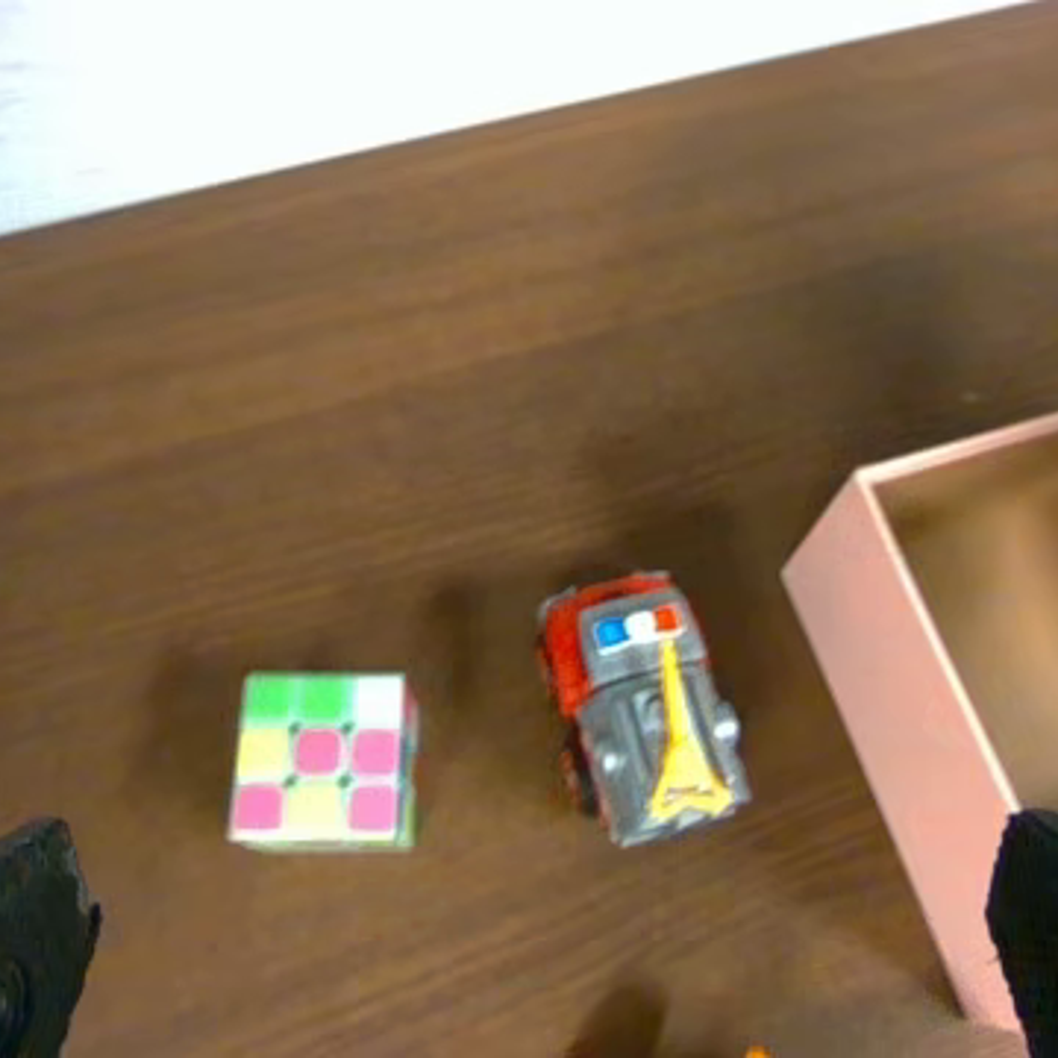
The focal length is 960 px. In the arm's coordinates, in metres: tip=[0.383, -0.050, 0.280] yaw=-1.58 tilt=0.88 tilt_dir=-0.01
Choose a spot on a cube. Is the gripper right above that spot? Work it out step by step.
Cube: at (327, 721)
Where the gripper would land: (539, 939)
Offset right in the picture: about -0.076 m
Offset up in the picture: about 0.069 m
Picture right, in the arm's axes = (cos(yaw), sin(yaw)) = (cos(-1.58), sin(-1.58)) = (-0.009, -1.000)
Picture up, in the arm's axes = (-sin(yaw), cos(yaw)) = (1.000, -0.009)
Move = offset right * picture right + offset up * picture up = -0.076 * (-0.009, -1.000) + 0.069 * (1.000, -0.009) = (0.070, 0.075) m
Goal = tip + move = (0.383, -0.050) + (0.070, 0.075) = (0.453, 0.025) m
Distance to move = sqrt(0.070^2 + 0.075^2) = 0.103 m
Lined up (within 0.02 m)? 0.103 >= 0.02, so no
